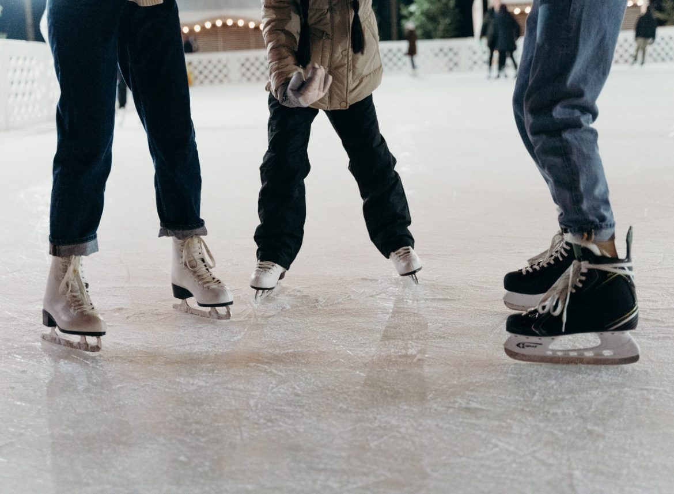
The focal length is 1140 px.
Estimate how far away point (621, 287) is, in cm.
259.0
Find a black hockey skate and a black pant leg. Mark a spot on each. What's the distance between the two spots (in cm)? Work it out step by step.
Black hockey skate: at (582, 312), depth ≈ 259.6 cm
Black pant leg: at (283, 183), depth ≈ 333.6 cm
Difference across the image ≈ 78.8 cm
Depth difference = 333.6 - 259.6 = 74.0 cm
Straight-line distance = sqrt(difference across the image^2 + depth difference^2) = sqrt(78.8^2 + 74.0^2) = 108.1 cm
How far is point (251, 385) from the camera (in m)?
2.541
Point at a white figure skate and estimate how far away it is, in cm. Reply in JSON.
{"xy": [70, 307], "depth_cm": 284.4}
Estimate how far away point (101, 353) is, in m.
2.807
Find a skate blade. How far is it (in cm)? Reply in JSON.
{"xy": [587, 356], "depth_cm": 259.0}
